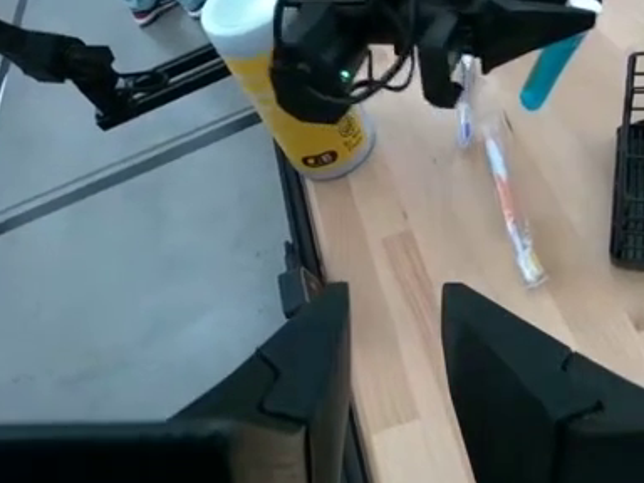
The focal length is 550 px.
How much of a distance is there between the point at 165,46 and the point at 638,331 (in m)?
2.552

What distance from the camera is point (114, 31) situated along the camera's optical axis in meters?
2.799

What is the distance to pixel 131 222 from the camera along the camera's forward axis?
1.999 m

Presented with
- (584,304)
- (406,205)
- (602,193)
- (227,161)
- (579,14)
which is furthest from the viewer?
(227,161)

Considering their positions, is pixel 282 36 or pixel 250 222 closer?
pixel 282 36

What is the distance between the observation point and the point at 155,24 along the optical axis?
270.0 cm

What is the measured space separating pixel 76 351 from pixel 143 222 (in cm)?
48.2

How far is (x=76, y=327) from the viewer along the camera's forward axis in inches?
72.14

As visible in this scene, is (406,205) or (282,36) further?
(406,205)

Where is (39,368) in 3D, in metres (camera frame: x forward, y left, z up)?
(1.797, 0.896, -0.401)

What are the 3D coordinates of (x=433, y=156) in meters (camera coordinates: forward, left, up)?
(0.584, -0.122, 0.092)

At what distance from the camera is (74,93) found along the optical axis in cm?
262.1

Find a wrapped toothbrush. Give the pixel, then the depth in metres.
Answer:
(508,208), 0.515 metres

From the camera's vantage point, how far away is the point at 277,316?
1.577 metres

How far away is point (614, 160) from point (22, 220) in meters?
2.282

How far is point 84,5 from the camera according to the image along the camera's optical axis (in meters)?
3.090

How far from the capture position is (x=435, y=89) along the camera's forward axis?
1.175ft

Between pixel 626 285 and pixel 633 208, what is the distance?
0.069 meters
